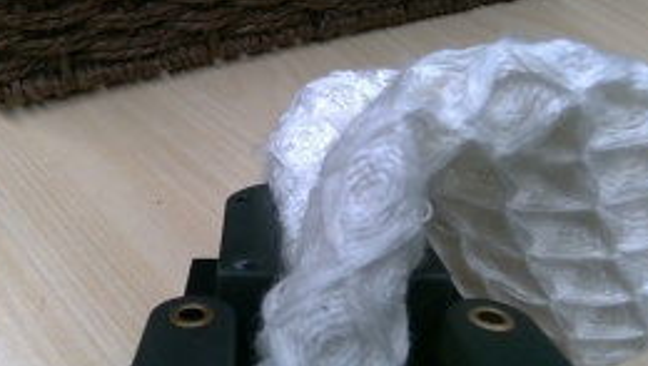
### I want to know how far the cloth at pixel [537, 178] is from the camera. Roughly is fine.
9 cm.

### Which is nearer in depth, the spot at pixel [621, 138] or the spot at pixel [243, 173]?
The spot at pixel [621, 138].

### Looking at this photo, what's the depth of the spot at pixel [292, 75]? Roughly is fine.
22 cm.

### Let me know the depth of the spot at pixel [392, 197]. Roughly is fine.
7 cm.

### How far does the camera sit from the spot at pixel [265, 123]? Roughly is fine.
20 cm.

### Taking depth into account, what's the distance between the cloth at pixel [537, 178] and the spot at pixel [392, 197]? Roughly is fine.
4 cm.

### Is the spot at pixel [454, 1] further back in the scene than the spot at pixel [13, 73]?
Yes.

